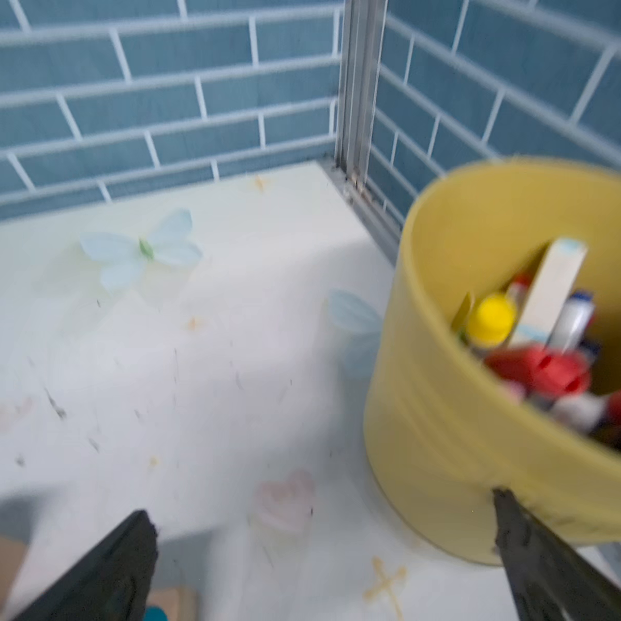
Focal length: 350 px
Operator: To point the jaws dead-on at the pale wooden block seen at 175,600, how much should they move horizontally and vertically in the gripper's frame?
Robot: Left 2.6 inches / down 3.2 inches
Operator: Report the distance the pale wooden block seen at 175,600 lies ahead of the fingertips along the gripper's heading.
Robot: Approximately 0.9 inches
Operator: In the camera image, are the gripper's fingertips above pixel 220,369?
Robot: No
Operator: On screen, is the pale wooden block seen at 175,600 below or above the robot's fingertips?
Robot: Below
